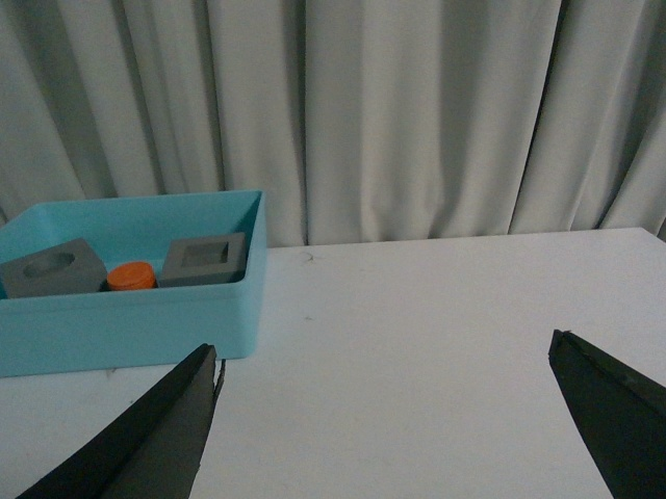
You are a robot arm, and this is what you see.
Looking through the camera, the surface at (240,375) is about 17 inches away.
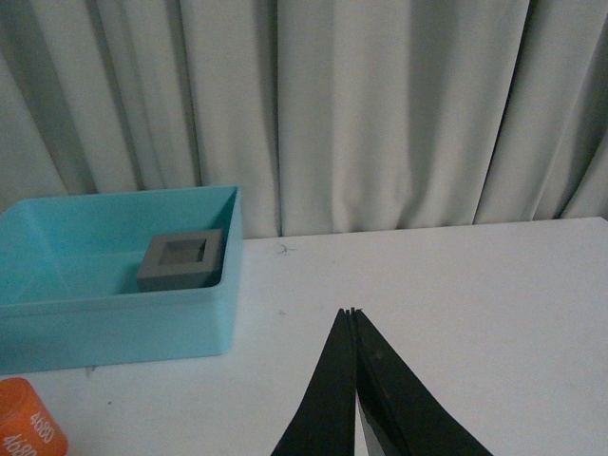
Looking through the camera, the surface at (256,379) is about 15 inches away.
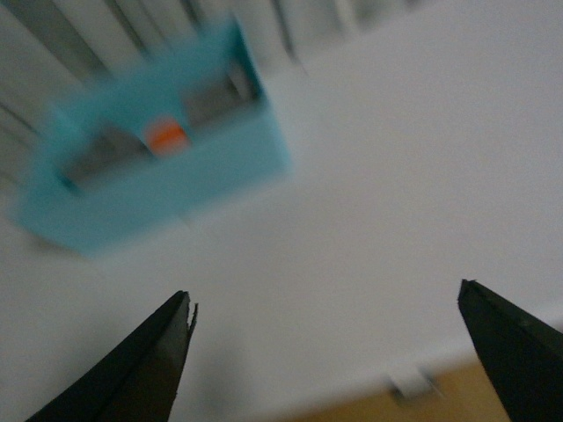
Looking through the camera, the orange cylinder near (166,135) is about 16 inches away.
